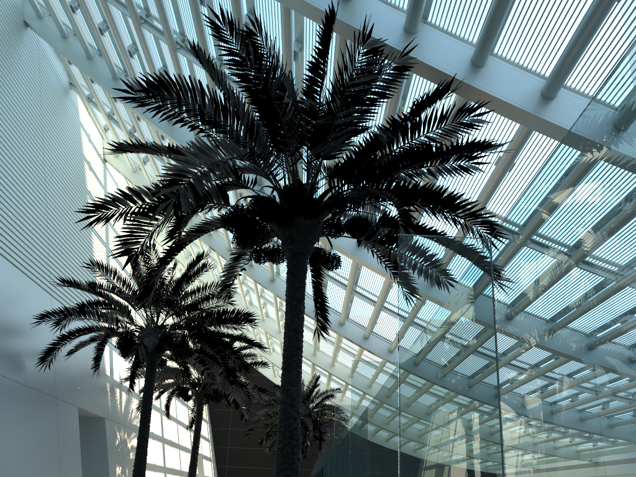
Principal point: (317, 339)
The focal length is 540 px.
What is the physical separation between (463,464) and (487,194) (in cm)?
715

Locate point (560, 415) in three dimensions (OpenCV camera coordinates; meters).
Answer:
(0.92, 0.29, 2.05)

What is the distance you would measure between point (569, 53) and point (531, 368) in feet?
17.4

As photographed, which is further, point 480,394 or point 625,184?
point 480,394

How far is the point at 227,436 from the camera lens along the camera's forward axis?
118ft

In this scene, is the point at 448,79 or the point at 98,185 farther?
the point at 98,185

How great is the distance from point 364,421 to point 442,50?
480 cm

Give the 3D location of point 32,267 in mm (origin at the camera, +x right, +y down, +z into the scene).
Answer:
(-6465, -1628, 12266)

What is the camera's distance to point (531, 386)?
7.63ft

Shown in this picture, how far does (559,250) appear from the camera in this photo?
212 cm

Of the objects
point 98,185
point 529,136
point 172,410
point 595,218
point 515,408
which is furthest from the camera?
point 172,410

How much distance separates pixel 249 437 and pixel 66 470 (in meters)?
24.0

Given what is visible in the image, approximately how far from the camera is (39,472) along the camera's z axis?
10.9 m

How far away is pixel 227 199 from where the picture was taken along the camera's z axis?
636 cm

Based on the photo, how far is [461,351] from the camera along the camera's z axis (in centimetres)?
277

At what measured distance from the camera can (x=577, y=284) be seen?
6.46 ft

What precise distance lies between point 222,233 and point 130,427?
7412 mm

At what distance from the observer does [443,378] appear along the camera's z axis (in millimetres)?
2732

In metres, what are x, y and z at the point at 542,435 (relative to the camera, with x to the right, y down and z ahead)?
(0.91, 0.39, 2.20)

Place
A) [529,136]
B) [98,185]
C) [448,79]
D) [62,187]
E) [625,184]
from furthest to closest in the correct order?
[98,185] → [62,187] → [529,136] → [448,79] → [625,184]

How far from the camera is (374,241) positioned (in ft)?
24.1

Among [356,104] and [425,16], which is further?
[425,16]

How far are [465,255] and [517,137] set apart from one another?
5471 millimetres
